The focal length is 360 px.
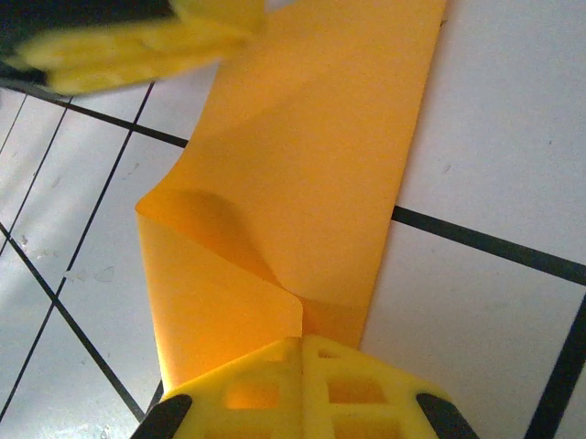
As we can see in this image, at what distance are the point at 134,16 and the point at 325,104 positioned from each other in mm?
63

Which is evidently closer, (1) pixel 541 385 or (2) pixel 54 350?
(1) pixel 541 385

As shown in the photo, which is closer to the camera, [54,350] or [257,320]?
[257,320]

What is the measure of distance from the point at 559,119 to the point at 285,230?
0.245 feet

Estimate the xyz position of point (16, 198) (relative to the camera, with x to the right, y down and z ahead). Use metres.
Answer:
(-0.202, -0.019, 0.261)

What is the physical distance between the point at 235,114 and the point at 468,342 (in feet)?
0.366

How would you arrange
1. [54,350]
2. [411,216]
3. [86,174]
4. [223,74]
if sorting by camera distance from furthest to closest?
1. [86,174]
2. [54,350]
3. [223,74]
4. [411,216]

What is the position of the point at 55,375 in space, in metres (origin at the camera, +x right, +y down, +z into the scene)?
(-0.112, 0.072, 0.169)

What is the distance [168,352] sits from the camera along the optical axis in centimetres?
12.1

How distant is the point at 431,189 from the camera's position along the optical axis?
0.305 ft

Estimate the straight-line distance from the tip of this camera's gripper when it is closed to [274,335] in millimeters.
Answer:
13

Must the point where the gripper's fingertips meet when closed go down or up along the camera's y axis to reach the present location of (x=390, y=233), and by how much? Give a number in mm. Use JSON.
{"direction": "up", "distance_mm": 32}

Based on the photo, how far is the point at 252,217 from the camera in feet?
0.397

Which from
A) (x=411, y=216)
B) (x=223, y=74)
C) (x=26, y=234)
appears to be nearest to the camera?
(x=411, y=216)

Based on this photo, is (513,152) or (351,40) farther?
(351,40)

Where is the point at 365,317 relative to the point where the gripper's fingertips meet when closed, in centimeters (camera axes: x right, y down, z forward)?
(1.7, -1.0, 0.1)

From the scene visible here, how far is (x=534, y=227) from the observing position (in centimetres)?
7.8

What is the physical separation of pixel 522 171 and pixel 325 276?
0.054 meters

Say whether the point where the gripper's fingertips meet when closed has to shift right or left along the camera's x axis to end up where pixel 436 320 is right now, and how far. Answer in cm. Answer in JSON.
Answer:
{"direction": "right", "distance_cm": 3.2}

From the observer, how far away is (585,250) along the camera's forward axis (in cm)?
7.2

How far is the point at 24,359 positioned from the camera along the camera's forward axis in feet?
0.625

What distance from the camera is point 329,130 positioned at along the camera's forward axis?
0.114 m

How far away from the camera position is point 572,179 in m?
0.077

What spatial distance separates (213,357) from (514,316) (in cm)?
8.3

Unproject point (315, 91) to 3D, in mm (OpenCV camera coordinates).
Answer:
(8, -44, 121)

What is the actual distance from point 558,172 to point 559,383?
0.044m

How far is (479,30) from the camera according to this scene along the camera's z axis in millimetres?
97
